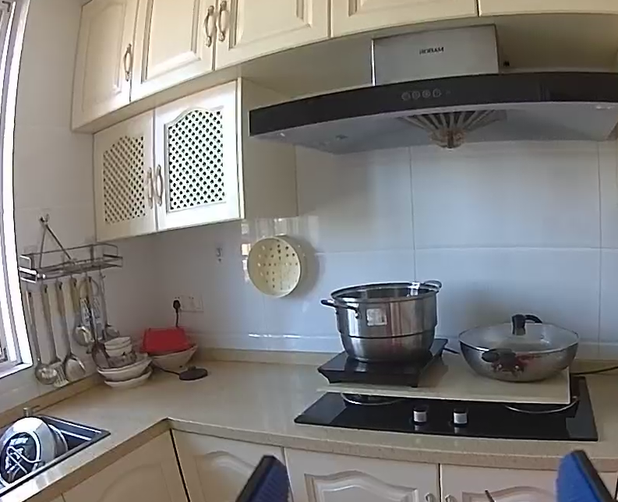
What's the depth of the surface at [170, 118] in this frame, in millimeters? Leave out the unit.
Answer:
1595
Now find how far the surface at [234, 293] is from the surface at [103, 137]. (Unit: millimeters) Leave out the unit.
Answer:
845
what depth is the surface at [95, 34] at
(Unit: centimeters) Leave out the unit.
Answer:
162.8
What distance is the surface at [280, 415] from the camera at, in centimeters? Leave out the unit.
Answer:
126.8
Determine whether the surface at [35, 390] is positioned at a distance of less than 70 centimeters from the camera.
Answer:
No.
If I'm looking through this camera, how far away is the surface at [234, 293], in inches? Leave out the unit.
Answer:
75.0
